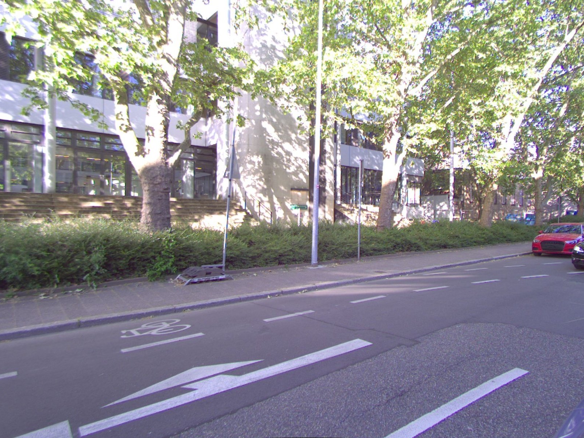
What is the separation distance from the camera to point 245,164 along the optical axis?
19177 millimetres

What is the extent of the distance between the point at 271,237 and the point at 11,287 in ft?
20.6

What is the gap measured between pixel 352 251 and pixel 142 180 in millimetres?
6566

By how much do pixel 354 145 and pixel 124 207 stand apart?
803 inches

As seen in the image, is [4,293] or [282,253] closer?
[4,293]

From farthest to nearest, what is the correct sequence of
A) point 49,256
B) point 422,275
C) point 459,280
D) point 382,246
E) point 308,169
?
point 308,169, point 382,246, point 422,275, point 459,280, point 49,256

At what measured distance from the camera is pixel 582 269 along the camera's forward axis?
34.0ft

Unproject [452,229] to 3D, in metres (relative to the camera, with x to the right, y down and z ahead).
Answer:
(7.88, 0.47, 17.49)

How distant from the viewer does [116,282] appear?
24.6 feet

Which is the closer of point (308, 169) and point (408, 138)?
point (408, 138)

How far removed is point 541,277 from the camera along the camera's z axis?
9073 mm

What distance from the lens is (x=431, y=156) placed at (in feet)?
138

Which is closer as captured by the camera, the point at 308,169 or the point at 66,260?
the point at 66,260

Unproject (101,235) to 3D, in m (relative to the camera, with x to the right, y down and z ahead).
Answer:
(-3.84, 0.31, 7.49)

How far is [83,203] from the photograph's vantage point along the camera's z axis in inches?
564

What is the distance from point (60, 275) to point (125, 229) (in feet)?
5.72

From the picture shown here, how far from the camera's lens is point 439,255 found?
13.3 metres

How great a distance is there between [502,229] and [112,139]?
2380cm

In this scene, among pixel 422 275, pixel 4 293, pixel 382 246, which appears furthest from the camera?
pixel 382 246

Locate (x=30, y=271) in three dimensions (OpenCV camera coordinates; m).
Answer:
(-4.63, 0.90, 6.65)

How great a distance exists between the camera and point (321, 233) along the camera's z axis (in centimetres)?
1219

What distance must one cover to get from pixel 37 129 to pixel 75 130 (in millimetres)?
1567

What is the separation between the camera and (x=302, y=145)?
67.9 feet
